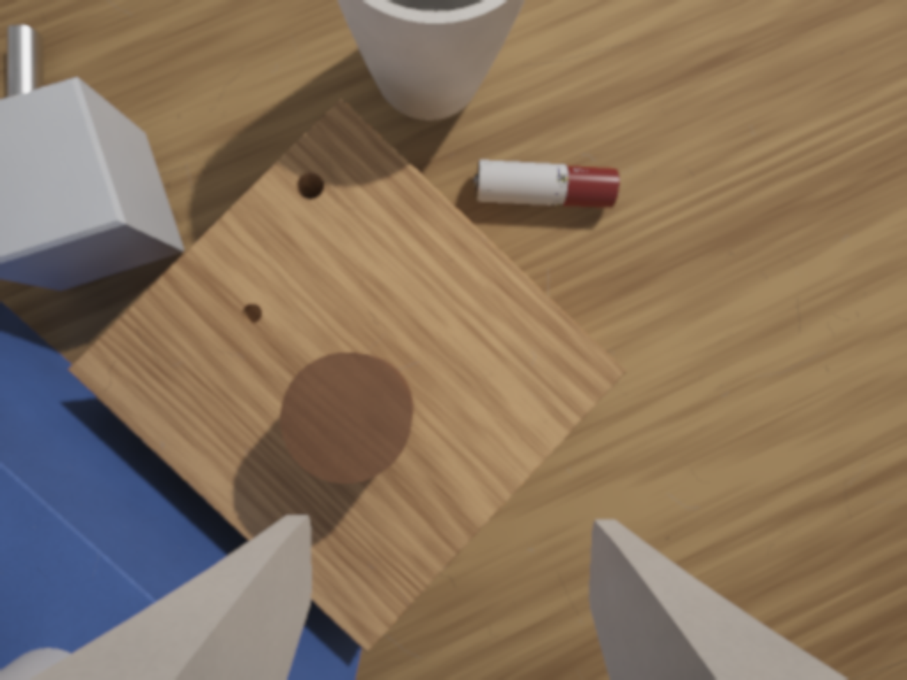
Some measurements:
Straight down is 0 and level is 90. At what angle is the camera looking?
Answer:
4 deg.
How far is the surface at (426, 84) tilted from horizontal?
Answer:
83 deg.
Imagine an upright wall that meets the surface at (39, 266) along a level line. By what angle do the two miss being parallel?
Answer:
0 deg.
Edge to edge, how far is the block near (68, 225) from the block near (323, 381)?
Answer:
17 mm.
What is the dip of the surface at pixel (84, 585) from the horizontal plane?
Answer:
0 deg.
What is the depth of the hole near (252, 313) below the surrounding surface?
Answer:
6 mm.
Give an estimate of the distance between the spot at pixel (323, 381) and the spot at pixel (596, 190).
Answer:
121 mm.
